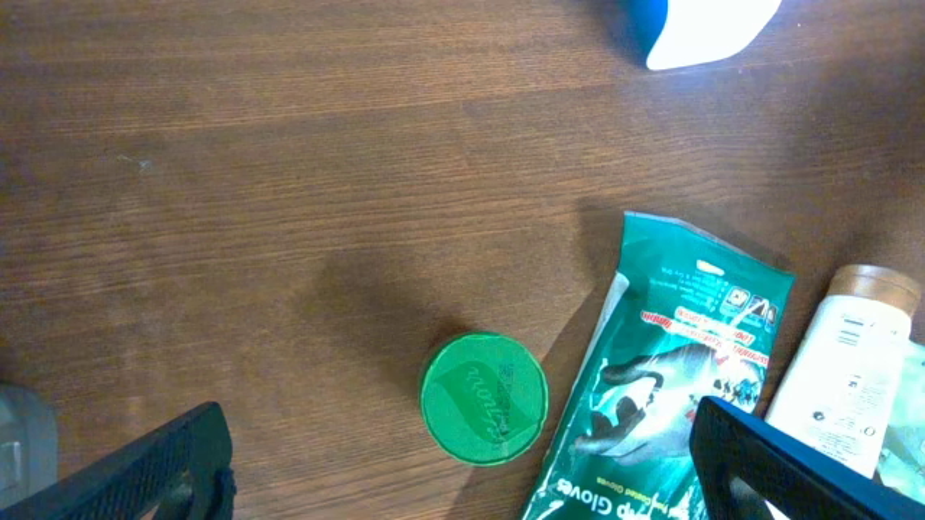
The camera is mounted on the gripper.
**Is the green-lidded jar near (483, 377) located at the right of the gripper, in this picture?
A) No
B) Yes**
B

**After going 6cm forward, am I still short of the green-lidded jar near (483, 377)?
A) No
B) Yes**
B

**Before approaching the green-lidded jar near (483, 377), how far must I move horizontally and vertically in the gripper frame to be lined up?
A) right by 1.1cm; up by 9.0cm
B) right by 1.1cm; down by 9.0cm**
B

